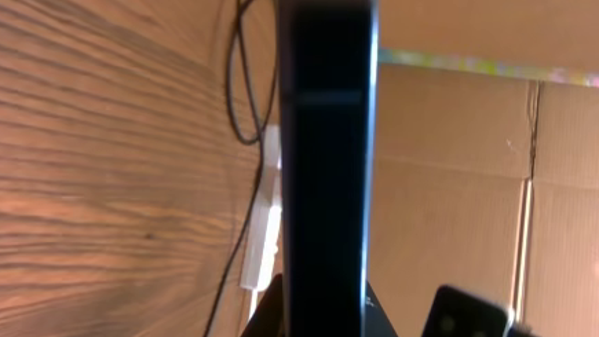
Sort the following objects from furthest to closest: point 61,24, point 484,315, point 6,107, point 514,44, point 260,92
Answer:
point 514,44 → point 260,92 → point 484,315 → point 61,24 → point 6,107

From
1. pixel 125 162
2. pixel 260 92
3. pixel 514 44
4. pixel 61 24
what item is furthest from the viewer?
pixel 514 44

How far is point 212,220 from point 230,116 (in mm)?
102

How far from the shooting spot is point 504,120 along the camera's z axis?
91.1 cm

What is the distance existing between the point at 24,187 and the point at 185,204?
16.7 centimetres

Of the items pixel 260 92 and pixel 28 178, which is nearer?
pixel 28 178

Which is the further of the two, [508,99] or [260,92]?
[508,99]

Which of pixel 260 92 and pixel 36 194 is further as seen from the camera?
pixel 260 92

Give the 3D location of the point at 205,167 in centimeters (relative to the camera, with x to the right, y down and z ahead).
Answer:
(-8.2, -0.2, 40.1)

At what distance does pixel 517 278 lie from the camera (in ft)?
2.87

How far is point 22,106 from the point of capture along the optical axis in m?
0.20

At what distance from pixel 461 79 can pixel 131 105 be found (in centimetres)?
81.2

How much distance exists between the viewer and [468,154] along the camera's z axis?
0.92 meters

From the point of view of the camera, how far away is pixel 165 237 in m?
0.35

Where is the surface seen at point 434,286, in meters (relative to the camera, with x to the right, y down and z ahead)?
(0.272, 0.237, 0.900)

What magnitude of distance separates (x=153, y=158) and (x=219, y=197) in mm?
137

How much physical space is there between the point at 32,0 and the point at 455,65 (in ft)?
2.91

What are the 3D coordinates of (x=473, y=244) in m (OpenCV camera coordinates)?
(0.352, 0.153, 0.896)

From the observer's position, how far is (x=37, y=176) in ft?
0.71

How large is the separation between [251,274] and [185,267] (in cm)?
17.1

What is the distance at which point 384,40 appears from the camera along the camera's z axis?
34.41 inches

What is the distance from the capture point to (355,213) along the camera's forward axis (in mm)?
56

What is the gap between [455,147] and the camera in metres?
0.92
